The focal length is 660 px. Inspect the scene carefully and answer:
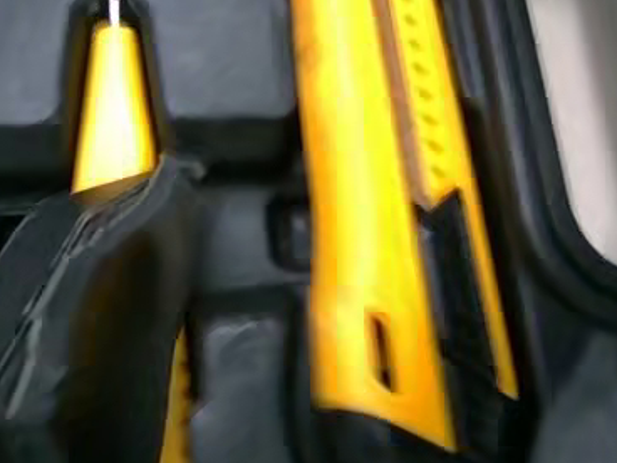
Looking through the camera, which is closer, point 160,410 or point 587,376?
point 160,410

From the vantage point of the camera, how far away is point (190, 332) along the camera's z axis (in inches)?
4.26

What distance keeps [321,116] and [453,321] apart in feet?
0.131

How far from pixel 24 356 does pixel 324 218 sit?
58 mm

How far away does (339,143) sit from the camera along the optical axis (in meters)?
0.110

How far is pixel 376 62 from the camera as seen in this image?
0.374ft

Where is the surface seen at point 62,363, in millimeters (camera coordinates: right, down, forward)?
(-21, 11, 62)

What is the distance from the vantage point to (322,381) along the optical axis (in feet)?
0.325

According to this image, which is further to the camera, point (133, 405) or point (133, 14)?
point (133, 14)

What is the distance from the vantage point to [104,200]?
78 millimetres

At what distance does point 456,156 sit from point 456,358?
0.034 meters

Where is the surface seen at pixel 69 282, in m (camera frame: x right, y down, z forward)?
(-0.022, 0.005, 0.066)

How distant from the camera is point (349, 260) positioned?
10.5cm

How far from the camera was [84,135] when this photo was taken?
0.115 meters

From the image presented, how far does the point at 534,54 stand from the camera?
0.381 feet

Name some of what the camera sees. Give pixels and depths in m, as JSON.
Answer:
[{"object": "knife", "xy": [383, 161], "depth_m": 0.110}]
